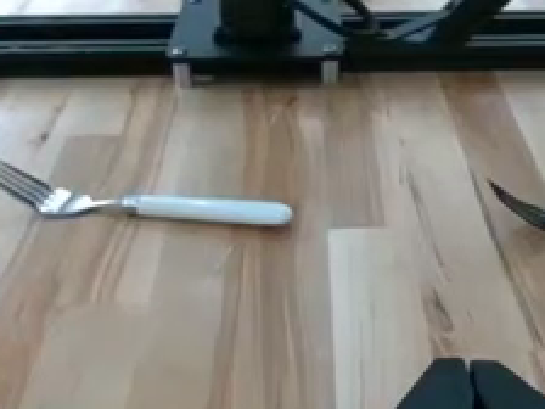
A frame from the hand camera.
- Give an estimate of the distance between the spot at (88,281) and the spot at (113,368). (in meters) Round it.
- About 0.07 m.
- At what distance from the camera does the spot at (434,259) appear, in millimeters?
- About 406 mm.
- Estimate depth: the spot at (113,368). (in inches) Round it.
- About 14 in.
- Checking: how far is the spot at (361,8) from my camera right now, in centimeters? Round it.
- About 61 cm.
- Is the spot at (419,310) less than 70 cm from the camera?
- Yes.
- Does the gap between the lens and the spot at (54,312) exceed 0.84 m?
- No.
